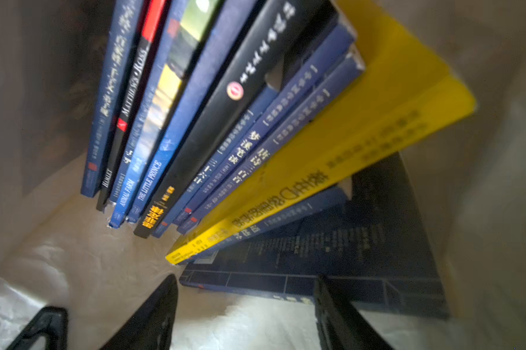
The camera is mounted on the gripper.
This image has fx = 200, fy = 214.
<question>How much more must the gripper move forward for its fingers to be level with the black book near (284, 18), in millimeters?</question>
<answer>I'd say 12 mm.</answer>
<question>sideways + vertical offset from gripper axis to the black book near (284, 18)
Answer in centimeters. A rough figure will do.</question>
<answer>It's 1 cm right and 10 cm up.</answer>
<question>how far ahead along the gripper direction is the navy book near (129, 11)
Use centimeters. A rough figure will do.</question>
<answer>About 2 cm.</answer>
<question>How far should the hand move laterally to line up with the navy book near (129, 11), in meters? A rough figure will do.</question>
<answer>I'd say 0.04 m left.</answer>
